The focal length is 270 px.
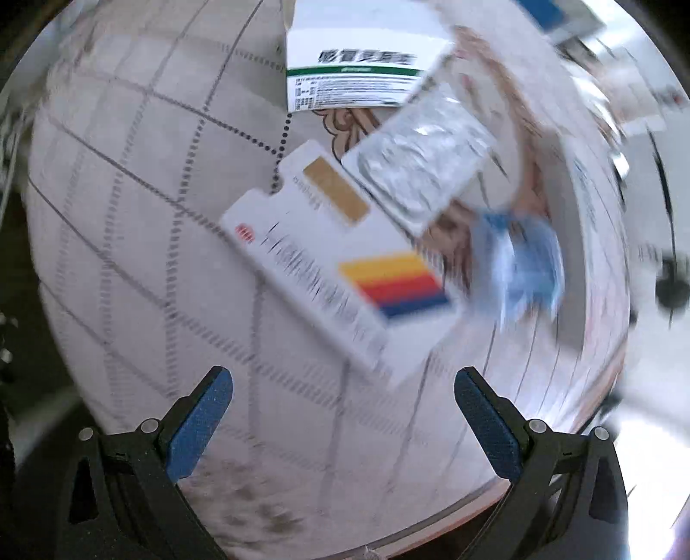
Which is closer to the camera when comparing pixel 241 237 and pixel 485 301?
pixel 241 237

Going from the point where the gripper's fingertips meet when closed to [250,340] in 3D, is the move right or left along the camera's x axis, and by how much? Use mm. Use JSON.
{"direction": "left", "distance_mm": 53}

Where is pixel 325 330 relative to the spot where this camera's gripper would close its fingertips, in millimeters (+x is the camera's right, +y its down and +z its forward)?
(-11, -15, 19)

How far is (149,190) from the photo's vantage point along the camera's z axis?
0.117m

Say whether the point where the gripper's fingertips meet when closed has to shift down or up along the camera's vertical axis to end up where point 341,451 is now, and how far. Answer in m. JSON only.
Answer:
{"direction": "down", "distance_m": 0.076}

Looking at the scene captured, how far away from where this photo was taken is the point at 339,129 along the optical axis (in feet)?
0.433

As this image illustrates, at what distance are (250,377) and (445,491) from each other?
0.220 meters

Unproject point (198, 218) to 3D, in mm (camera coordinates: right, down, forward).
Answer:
(-79, -41, 126)

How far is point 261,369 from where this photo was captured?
14.5 centimetres

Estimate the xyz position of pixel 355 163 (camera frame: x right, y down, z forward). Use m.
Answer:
(0.007, -0.072, 0.137)

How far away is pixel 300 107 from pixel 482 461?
0.323 m

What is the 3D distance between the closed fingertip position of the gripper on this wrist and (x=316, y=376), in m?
0.031

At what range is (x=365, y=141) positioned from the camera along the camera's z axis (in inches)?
5.33

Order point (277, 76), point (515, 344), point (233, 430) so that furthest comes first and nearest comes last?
point (515, 344)
point (233, 430)
point (277, 76)

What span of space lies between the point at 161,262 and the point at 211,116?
0.091 meters

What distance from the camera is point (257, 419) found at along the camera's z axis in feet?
0.490

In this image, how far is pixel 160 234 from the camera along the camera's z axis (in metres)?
0.122

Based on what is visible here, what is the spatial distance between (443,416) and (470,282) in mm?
101

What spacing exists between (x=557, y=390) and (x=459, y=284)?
0.651 ft

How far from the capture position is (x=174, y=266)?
0.127 m

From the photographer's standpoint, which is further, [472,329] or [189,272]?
[472,329]

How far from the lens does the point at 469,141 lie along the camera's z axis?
146mm

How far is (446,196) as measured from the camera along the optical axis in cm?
14.9

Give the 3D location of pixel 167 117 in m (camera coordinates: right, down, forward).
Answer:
(-0.109, -0.108, 0.110)

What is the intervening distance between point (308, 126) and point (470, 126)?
4.44 inches

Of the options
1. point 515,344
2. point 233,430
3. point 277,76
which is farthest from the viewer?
point 515,344

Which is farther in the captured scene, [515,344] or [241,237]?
[515,344]
